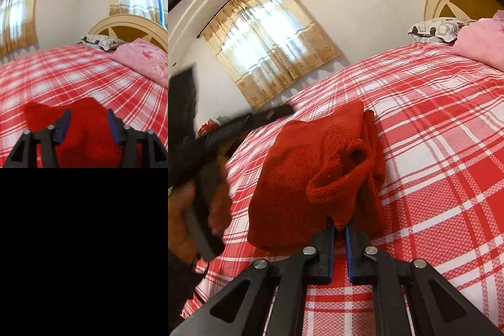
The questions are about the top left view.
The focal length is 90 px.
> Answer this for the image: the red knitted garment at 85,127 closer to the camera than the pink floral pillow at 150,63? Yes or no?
Yes.
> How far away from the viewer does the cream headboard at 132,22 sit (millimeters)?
Around 687 mm.
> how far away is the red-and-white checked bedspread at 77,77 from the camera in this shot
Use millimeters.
Around 404 mm.
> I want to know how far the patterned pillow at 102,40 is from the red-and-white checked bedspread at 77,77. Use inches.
Around 27 in.
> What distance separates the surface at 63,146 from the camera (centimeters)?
Around 14 cm.
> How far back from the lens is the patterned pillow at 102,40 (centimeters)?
Around 85 cm.
